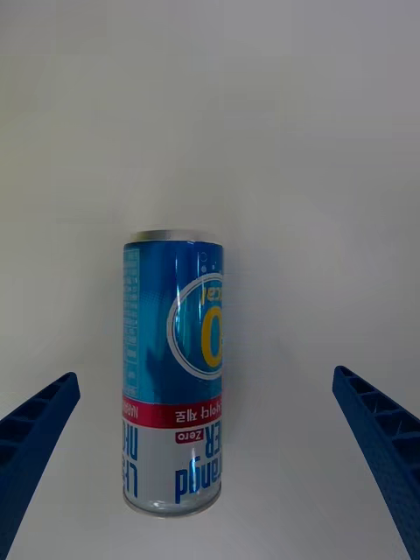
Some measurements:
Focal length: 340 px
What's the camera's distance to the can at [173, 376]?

0.158 metres.

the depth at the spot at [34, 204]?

0.222 metres.

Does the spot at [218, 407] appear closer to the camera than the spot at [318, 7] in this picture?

Yes.

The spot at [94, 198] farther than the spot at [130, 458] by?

0.051 metres.

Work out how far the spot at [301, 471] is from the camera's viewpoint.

0.191 metres.

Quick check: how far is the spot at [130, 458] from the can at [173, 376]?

0.047 metres.

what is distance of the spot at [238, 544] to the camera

0.195 metres.

